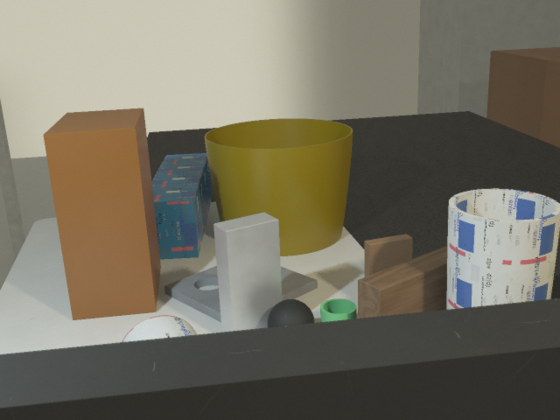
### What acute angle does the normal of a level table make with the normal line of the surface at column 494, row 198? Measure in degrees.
89

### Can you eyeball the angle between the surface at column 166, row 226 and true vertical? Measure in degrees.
0

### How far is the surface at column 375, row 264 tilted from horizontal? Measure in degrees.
90

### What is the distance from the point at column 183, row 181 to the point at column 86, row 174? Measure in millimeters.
251

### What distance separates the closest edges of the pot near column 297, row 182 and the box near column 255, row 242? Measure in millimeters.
148

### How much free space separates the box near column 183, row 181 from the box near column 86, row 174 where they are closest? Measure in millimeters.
24

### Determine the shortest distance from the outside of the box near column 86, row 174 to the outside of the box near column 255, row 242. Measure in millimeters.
88

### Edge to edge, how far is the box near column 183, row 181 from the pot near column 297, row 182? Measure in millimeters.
18

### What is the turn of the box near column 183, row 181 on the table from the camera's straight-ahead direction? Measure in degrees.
1

